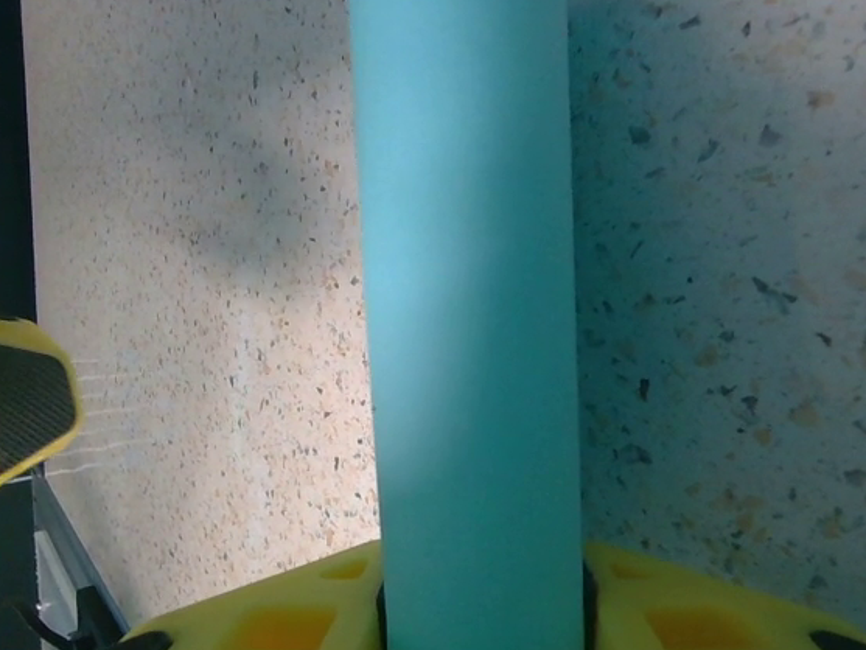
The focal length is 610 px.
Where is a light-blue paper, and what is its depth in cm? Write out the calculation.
Location: (459, 42)
Endpoints: (369, 340), (574, 334)
Span in pixels = sqrt((574 - 369)**2 + (340 - 334)**2) = 205 px
Actual span ~ 2.2 cm
Distance from the camera = focal length * actual span / span in pixels = 610 * 2.2 / 205 = 6.5 cm
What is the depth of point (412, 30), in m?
0.062
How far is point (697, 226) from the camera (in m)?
0.095
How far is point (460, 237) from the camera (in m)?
0.061
